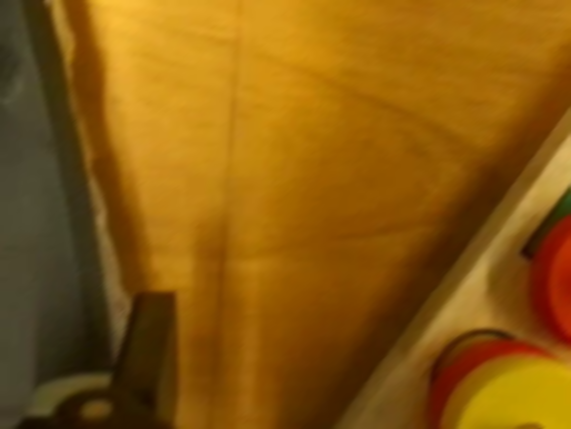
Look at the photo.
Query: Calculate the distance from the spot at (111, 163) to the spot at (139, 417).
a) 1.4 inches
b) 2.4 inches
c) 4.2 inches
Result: c
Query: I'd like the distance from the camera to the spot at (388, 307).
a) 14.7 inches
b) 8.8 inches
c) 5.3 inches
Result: b
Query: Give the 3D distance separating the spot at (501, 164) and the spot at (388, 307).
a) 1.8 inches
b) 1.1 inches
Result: a
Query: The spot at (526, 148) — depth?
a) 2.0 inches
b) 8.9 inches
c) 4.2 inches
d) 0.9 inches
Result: b
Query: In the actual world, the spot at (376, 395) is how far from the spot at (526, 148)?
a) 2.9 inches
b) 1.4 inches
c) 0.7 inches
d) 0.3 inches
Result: a
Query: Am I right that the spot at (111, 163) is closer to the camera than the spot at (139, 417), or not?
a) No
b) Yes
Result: a
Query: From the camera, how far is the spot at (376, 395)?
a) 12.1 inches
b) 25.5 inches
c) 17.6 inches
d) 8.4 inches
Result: d
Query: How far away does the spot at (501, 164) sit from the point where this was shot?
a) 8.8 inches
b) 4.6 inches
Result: a
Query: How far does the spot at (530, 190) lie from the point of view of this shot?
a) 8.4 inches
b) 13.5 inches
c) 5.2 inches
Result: a
